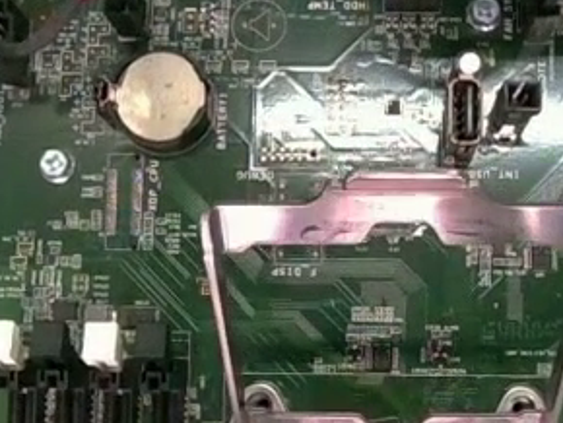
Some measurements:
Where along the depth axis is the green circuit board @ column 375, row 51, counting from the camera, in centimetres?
17.7

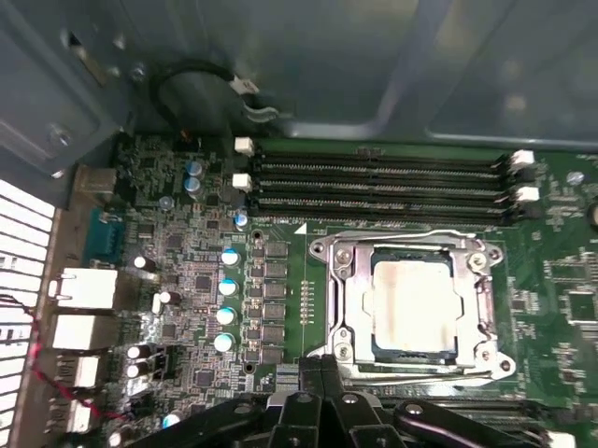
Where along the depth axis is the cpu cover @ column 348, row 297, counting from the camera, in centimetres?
18.4

